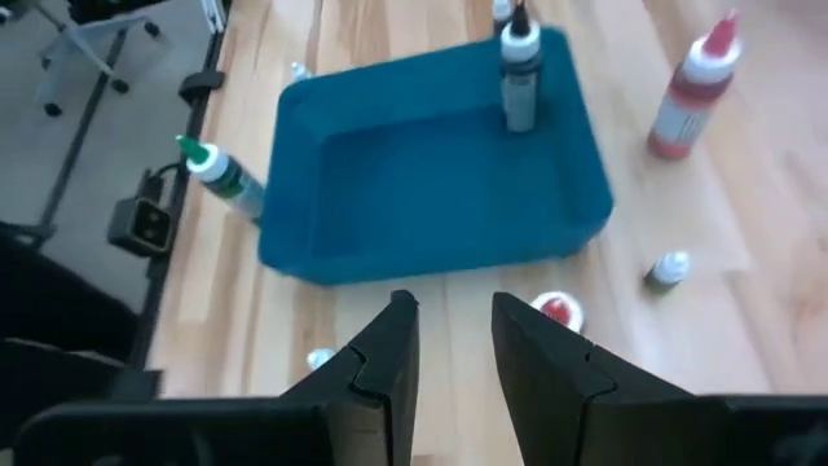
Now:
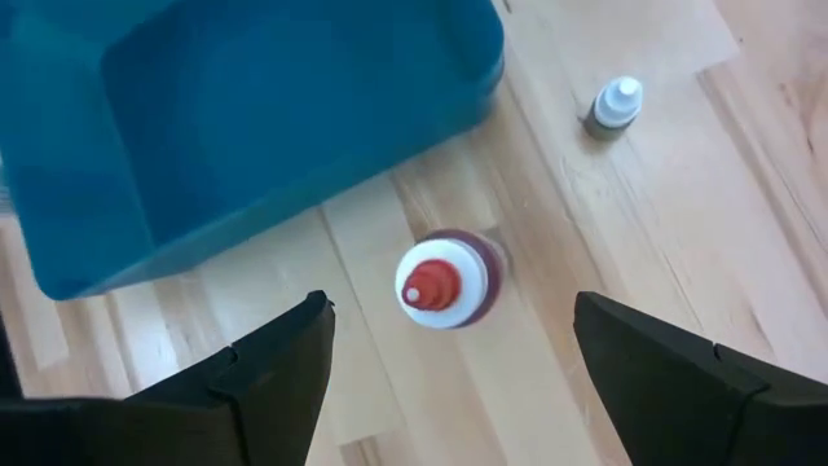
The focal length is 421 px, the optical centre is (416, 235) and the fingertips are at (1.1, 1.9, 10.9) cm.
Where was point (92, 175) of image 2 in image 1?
[297, 202]
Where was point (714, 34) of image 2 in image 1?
[738, 251]
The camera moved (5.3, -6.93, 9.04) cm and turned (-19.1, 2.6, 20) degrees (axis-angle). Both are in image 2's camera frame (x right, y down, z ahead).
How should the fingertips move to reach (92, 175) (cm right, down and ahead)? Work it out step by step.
Match in image 1: (297, 202)
Lens distortion: small
Without the rotation = (297, 202) rotated by (19.1, -2.6, -20) degrees = (237, 105)
Parallax in x = 237 - 92 = 145 px
Pixels from centre = 237 - 416 = -179 px
Depth = (focal length × move right - pixels from centre × move ahead) / parallax = (421 × 5.3 - (-179) × 9.04) / 145 = (2231.3 - (-1618.16)) / 145 = 3849.46 / 145 = 26.5 cm
Right of the camera ≈ -20.7 cm
Down from the camera ≈ -3.9 cm
From the fingertips = (right, down, depth) - fingertips = (-20.7, -3.9, 26.5) - (1.1, 1.9, 10.9) = (-21.8, -5.8, 15.6) cm
Is that point where the fingertips would close? no
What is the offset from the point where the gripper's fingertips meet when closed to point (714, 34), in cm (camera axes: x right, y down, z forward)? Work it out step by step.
Match in image 1: (738, 251)
Lens distortion: small
Without the rotation = (738, 251) rotated by (19.1, -2.6, -20) degrees = (696, -6)
Parallax in y = -6 - 34 = -40 px
Pixels from centre = -6 - 235 = -241 px
Depth = (focal length × move down - pixels from centre × move ahead) / parallax = (421 × (-6.93) - (-241) × 9.04) / (-40) = (-2917.53 - (-2178.64)) / (-40) = -738.89 / (-40) = 18.5 cm
Right of the camera ≈ 13.3 cm
Down from the camera ≈ -9.0 cm
From the fingertips = (right, down, depth) - fingertips = (13.3, -9.0, 18.5) - (1.1, 1.9, 10.9) = (12.2, -10.9, 7.6) cm
Is that point where the fingertips would close? no
